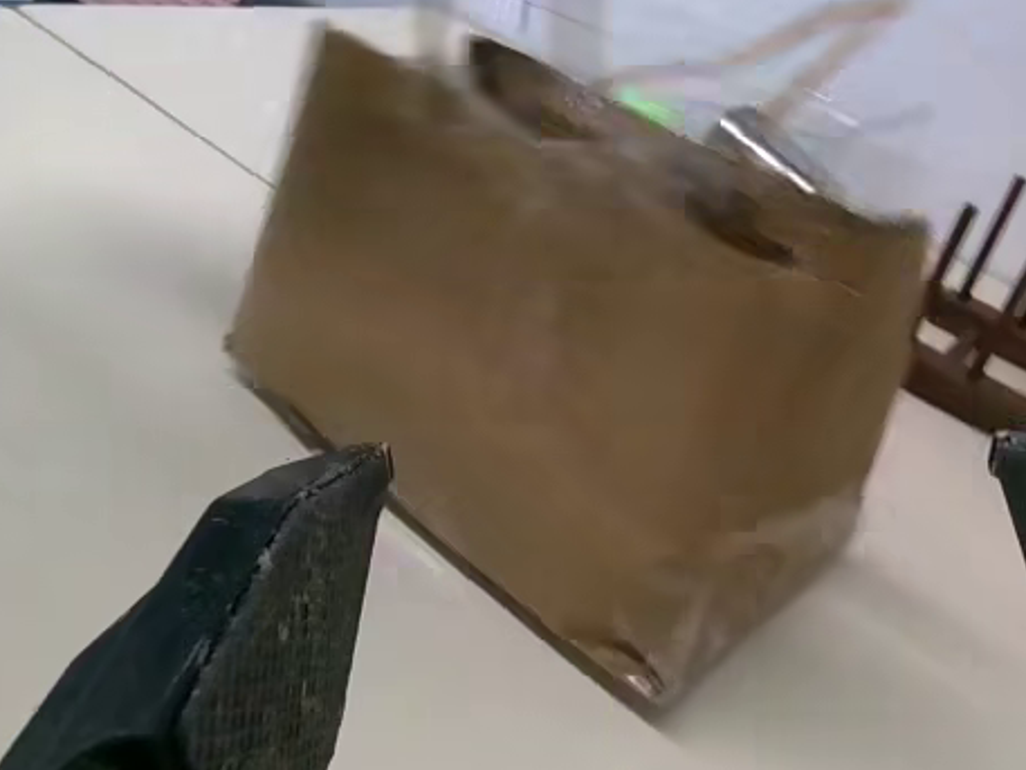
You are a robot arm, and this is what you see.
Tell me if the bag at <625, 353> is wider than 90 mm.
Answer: yes
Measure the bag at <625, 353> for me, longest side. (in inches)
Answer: 8.7 in, roughly.
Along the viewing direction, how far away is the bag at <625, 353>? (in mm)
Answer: Somewhere near 233 mm.
